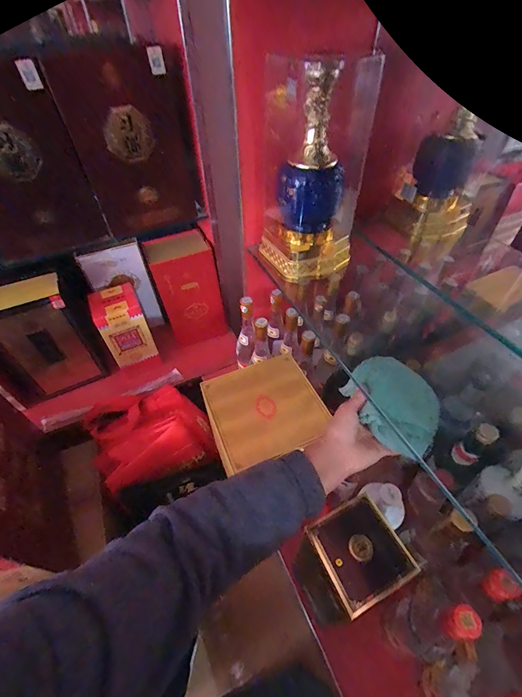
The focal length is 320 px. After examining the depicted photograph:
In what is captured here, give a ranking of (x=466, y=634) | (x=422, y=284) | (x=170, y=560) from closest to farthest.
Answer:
1. (x=170, y=560)
2. (x=466, y=634)
3. (x=422, y=284)

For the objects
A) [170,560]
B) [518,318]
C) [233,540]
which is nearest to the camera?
[170,560]

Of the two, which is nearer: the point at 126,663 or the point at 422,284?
the point at 126,663

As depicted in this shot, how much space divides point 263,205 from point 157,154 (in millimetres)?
268

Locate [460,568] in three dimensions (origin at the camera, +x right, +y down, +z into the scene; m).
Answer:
(0.312, 0.342, 0.495)

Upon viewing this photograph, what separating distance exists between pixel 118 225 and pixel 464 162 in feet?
2.464

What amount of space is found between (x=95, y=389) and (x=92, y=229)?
1.504 feet

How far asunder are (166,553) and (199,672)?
18.54 inches

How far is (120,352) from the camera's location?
0.847 metres

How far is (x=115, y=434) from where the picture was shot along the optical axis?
825mm

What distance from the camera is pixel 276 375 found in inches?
24.21

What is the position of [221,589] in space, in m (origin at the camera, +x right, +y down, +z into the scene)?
(-0.036, 0.217, 0.286)

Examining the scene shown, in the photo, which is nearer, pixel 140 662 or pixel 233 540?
pixel 140 662

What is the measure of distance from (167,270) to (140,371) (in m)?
0.333

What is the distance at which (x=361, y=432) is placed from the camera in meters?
0.416

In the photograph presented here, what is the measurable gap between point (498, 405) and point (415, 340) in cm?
21.1

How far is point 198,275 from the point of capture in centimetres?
87.7

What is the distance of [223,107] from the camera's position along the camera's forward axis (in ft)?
2.111

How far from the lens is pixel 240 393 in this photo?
59.4 centimetres

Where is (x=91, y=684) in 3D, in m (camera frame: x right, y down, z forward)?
(-0.101, 0.200, 0.190)

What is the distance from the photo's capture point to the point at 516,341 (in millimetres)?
651

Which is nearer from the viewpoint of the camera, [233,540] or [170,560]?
[170,560]

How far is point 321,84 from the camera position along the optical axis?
16.87 inches
